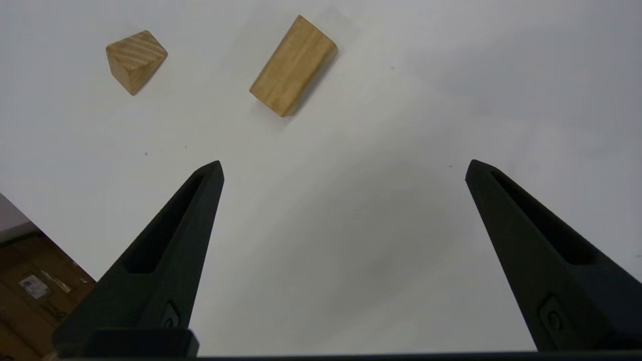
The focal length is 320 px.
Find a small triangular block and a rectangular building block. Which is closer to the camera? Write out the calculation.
Small triangular block: pixel (137, 54), depth ≈ 23.9 cm
Rectangular building block: pixel (306, 49), depth ≈ 20.7 cm
Compare the depths: 20.7 < 23.9
Answer: rectangular building block
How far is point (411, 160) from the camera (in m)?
0.244
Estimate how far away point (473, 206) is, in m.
0.246
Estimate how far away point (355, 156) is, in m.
0.249
